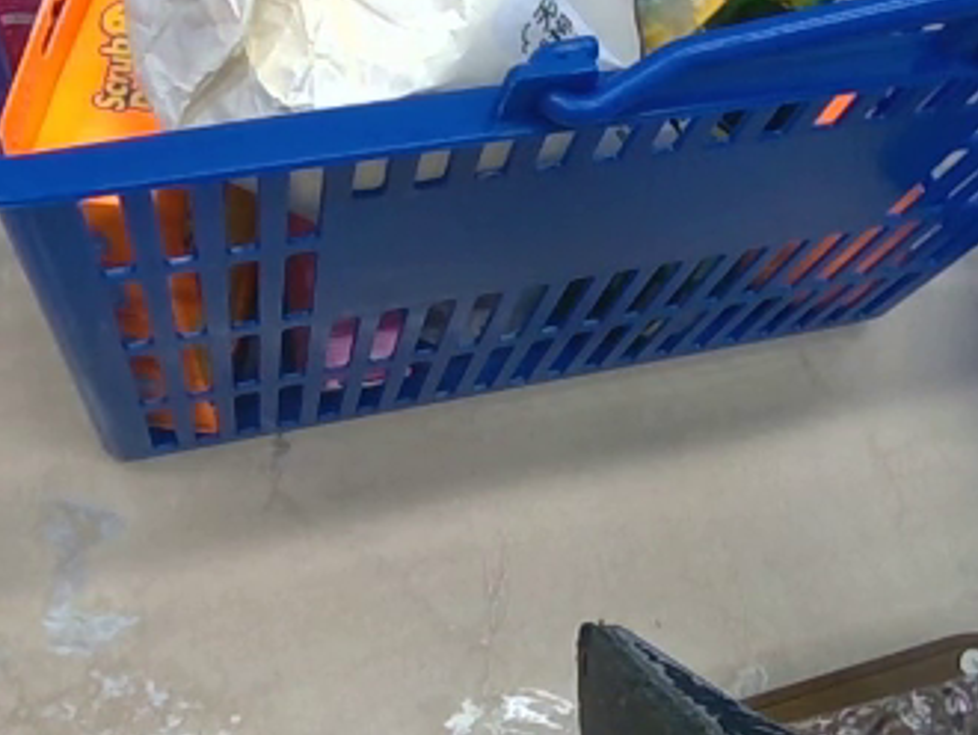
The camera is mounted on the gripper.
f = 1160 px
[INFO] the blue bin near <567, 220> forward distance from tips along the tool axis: 18.6 centimetres.
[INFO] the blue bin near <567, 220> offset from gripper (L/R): Right: 7.5 centimetres.
